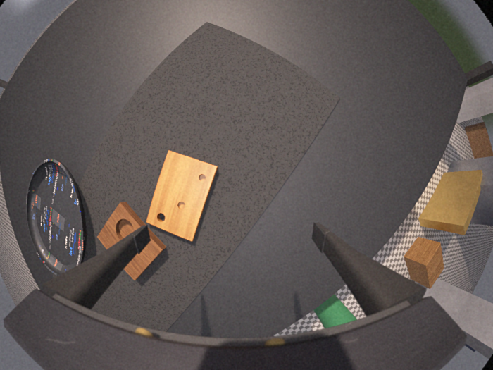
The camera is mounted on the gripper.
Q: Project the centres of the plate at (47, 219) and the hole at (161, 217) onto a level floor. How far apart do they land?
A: ~8.6 inches
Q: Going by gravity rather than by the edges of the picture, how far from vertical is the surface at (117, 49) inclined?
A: ~90 degrees
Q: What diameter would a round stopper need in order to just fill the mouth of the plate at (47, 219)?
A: ~7.4 inches
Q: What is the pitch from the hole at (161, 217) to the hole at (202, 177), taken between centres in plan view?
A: ~2.6 inches
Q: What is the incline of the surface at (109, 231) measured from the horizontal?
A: ~0 degrees
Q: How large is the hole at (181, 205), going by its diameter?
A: ~0.4 inches
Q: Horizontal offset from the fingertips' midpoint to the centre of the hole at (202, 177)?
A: ~2.1 inches
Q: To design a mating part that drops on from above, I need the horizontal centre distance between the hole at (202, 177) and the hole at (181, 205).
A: ~1.5 inches
